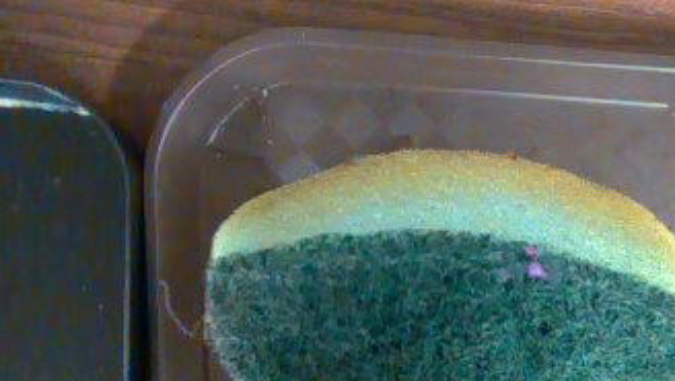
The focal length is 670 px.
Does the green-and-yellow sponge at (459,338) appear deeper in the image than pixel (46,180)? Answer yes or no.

no

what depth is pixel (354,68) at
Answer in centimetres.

22.0 cm

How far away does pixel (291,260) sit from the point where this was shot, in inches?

2.8 in

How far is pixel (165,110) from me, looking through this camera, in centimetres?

21.3 cm

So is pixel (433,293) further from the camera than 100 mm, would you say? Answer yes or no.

no

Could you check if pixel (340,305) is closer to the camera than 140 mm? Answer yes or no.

yes

